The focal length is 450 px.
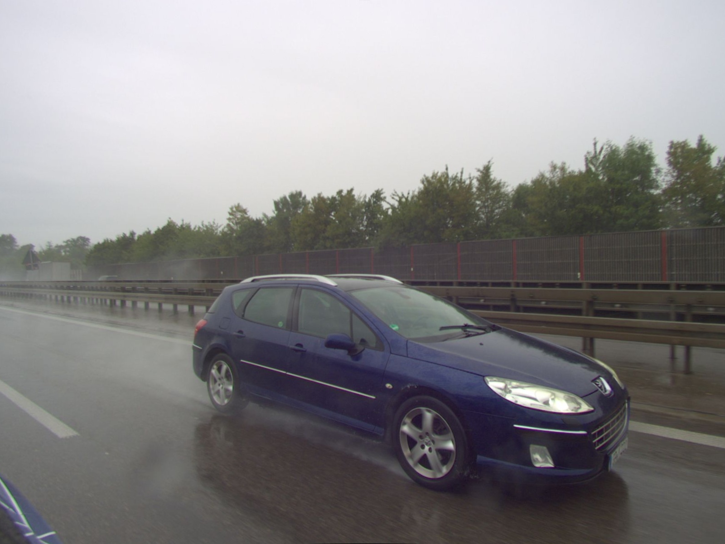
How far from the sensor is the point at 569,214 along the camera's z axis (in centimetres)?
2678

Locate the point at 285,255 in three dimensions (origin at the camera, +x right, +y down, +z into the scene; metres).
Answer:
(-7.42, -1.54, 43.79)

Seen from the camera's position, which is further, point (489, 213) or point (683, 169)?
point (489, 213)

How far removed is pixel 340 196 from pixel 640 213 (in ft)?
89.1

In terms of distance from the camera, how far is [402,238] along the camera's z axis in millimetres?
34446

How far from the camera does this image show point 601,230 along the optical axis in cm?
3079

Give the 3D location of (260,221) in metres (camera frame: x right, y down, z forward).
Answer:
(-11.25, -5.46, 49.97)

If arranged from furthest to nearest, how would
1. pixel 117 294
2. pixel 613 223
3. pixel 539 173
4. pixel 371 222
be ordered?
pixel 371 222 → pixel 539 173 → pixel 613 223 → pixel 117 294

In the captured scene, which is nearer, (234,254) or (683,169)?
(683,169)

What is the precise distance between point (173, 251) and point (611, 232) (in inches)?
2142

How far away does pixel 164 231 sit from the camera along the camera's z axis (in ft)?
217

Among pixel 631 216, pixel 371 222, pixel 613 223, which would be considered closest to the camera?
pixel 631 216

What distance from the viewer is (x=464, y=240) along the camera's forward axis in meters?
32.5

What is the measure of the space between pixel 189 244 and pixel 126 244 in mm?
19906

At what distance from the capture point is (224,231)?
208 feet

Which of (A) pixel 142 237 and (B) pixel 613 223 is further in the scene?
(A) pixel 142 237

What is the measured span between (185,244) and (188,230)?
429 cm

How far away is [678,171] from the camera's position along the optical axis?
977 inches

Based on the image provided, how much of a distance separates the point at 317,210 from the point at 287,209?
5373mm

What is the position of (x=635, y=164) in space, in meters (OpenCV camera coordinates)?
(15.91, -6.07, 26.19)

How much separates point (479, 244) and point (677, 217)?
10.9m

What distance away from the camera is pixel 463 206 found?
33.6 metres

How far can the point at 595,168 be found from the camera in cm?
2949
